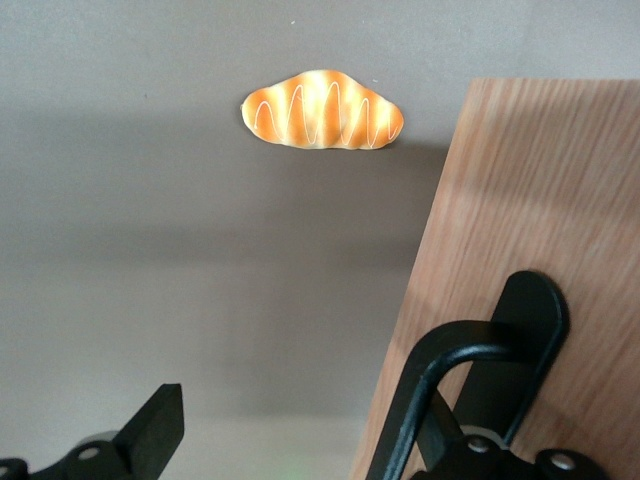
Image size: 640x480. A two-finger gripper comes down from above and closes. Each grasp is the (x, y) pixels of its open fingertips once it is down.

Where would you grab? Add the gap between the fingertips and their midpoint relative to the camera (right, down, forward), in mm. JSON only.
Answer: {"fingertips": [[321, 157], [327, 56]], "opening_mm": 82, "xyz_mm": [1, -115, 328]}

